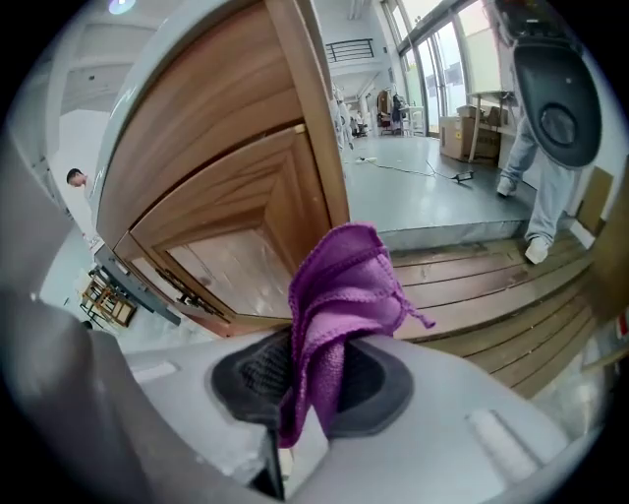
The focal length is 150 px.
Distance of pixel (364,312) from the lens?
approx. 10.1 centimetres
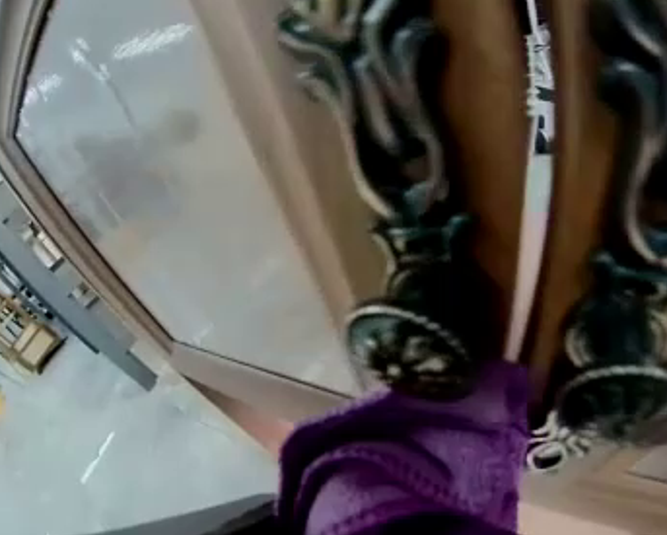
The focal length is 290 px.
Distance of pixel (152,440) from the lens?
approx. 75.2 centimetres
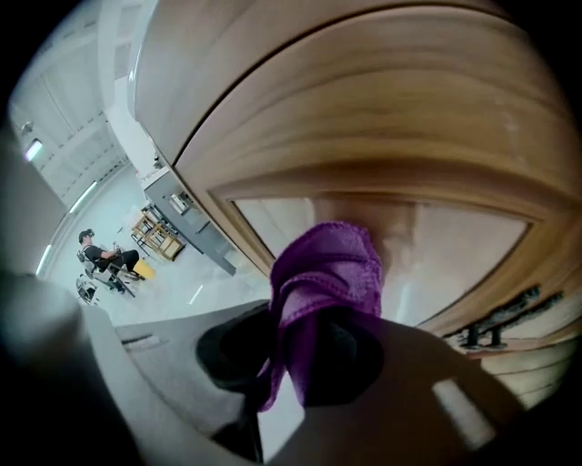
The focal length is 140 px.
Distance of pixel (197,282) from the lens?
approx. 113.2 centimetres
